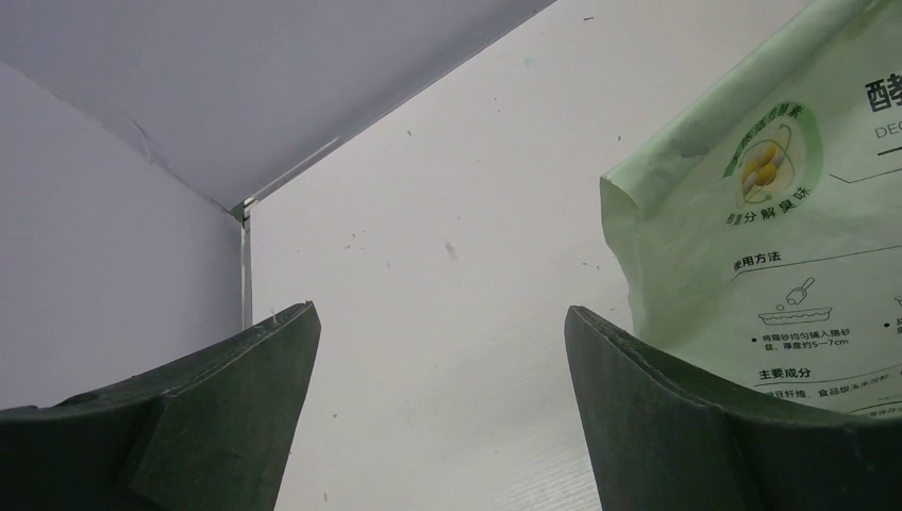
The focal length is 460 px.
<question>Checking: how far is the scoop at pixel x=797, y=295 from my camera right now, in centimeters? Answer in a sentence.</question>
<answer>The photo places the scoop at pixel x=797, y=295 at a depth of 18.5 centimetres.</answer>
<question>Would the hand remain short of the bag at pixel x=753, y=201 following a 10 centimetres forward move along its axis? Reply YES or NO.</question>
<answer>NO</answer>
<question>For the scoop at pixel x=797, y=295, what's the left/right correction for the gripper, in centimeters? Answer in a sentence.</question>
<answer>Lining my fingers up with the scoop at pixel x=797, y=295 takes a sideways move of 14.2 centimetres to the right.</answer>
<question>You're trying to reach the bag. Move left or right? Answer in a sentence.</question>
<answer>The side of the gripper that the bag is on is the right.</answer>
